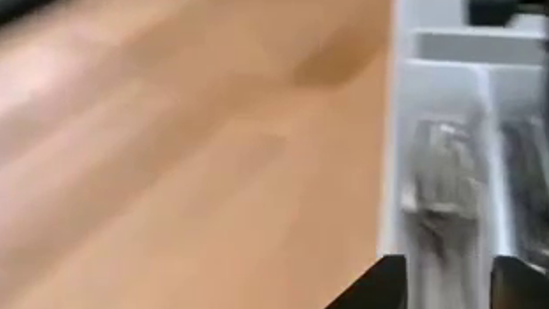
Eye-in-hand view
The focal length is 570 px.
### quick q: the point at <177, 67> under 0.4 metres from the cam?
no

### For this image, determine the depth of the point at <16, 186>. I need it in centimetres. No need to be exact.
40 centimetres

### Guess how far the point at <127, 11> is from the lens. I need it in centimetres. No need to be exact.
56 centimetres

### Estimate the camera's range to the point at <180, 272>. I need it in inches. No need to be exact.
13 inches

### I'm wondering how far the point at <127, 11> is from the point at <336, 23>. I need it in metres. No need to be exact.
0.19 metres

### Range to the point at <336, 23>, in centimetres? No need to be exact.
52 centimetres

